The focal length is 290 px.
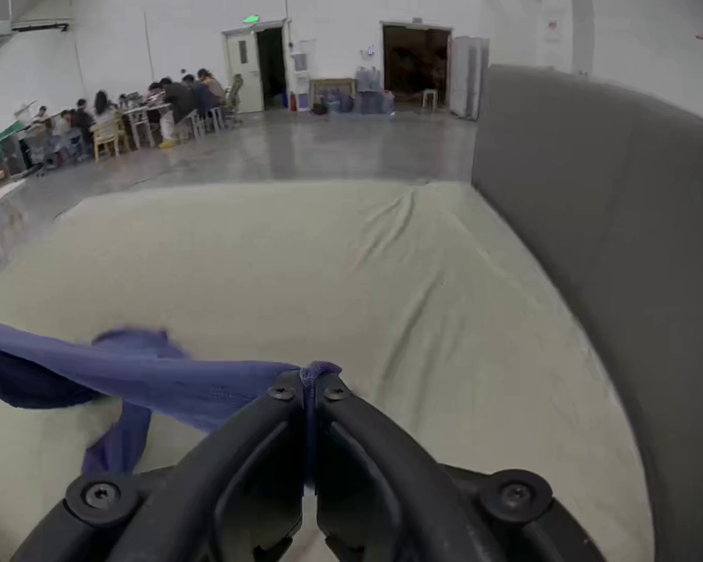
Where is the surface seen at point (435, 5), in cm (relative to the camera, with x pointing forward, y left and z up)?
(439.1, -217.3, 588.6)

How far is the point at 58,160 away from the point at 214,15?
4.779 meters

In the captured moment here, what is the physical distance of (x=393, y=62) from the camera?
18.268ft

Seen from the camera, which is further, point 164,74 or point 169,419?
point 164,74

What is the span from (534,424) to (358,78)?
653.6 centimetres

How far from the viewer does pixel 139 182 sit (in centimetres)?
258.9

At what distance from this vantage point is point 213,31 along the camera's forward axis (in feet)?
14.134

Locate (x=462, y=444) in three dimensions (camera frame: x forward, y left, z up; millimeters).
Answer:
(393, -176, -250)

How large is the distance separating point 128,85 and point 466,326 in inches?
335.03

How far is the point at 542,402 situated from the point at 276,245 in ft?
2.376

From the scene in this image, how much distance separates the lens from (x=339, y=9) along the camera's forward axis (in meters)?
4.380

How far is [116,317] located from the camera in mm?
536

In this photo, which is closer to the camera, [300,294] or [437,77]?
[300,294]

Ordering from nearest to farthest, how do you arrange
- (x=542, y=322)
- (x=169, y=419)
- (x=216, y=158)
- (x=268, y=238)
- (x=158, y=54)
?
(x=169, y=419) → (x=542, y=322) → (x=268, y=238) → (x=216, y=158) → (x=158, y=54)

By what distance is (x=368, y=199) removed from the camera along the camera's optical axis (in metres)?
1.016

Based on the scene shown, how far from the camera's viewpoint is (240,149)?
11.129 ft

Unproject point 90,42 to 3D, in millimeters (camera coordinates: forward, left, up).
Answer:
(3513, 6420, 5979)

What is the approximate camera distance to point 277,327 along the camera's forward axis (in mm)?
566

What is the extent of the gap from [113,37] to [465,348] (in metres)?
8.916

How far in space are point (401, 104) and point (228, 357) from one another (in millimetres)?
7514

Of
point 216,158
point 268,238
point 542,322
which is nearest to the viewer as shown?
point 542,322

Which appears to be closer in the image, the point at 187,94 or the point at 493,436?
the point at 493,436

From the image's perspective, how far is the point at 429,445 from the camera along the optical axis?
0.396 meters
